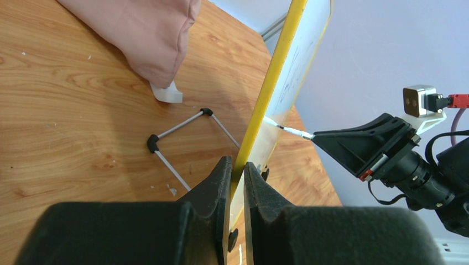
end effector to the marker axial: 15.0 centimeters
side shift to align with the marker: 10.1 centimeters to the right
